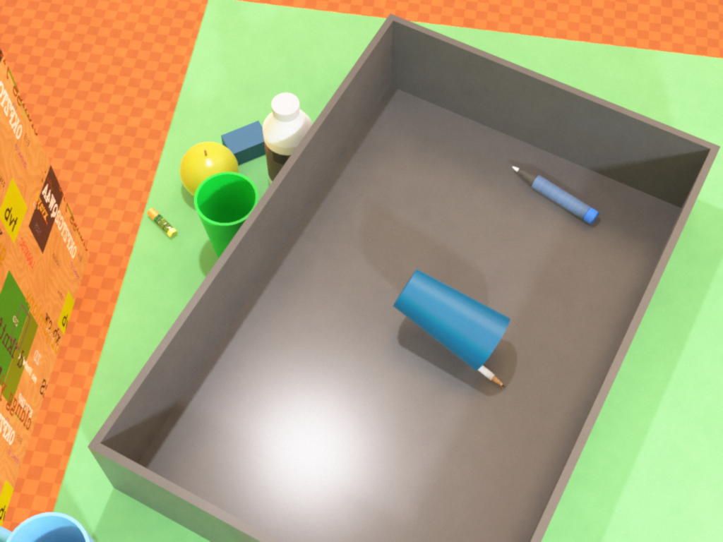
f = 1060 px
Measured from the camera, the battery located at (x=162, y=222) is 121cm away.
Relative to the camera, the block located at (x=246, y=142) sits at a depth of 125cm.
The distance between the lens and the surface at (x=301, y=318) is 116cm.
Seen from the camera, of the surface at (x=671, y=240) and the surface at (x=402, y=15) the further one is the surface at (x=402, y=15).
